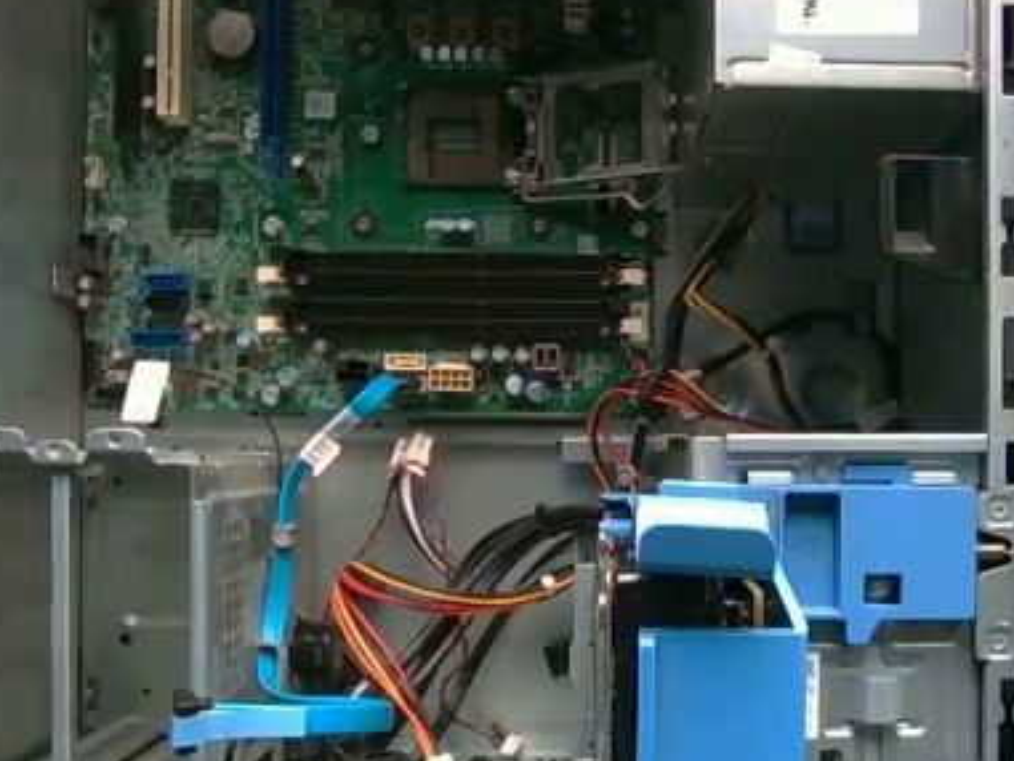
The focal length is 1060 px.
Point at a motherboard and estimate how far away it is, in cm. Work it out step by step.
Pixel: (381, 99)
Edge pixels: (89, 122), (671, 140)
Apparent size = sqrt((671 - 89)**2 + (140 - 122)**2) = 582 px
Physical size ~ 24.9 cm
Depth = focal length * physical size / apparent size = 1060 * 24.9 / 582 = 45.4 cm
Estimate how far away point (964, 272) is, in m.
0.32
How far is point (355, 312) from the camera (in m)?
0.44
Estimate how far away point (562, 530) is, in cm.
41.0
